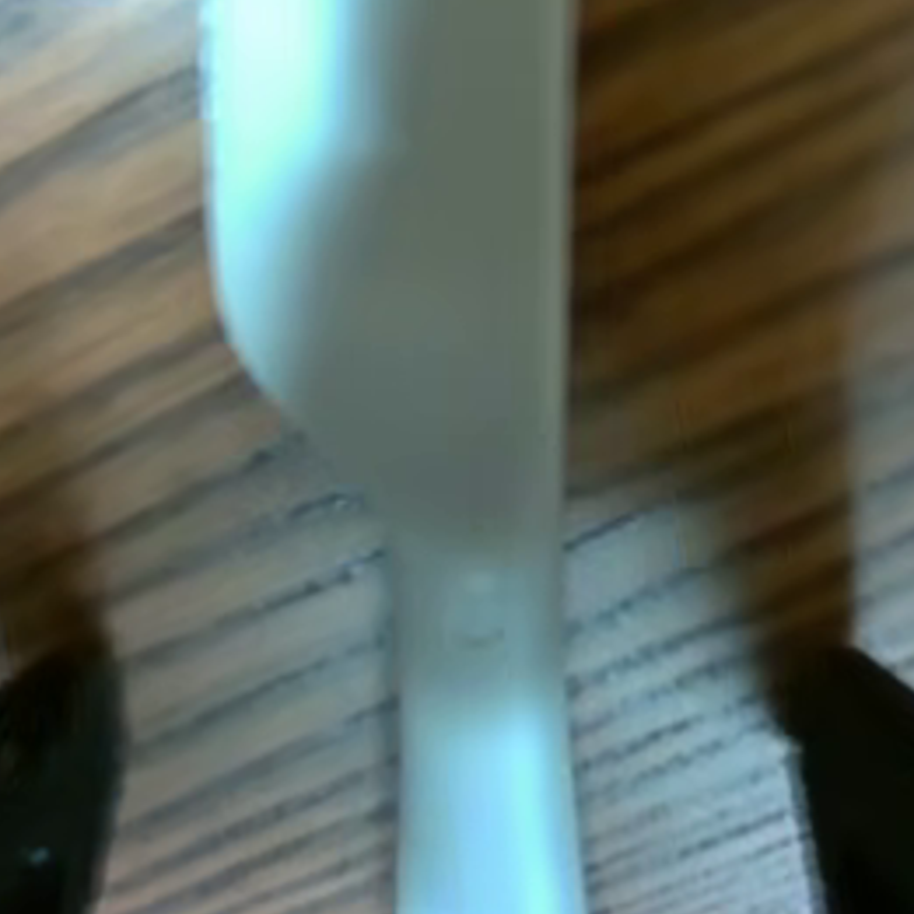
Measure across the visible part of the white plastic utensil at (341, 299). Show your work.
Real size ≈ 2.2 cm
Opposite edges: (220, 299), (563, 301)
Apparent size = √((563 - 220)² + (301 - 299)²) = 343 px
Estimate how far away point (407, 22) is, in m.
0.07
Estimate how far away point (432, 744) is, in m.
0.09
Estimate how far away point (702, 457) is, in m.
0.09
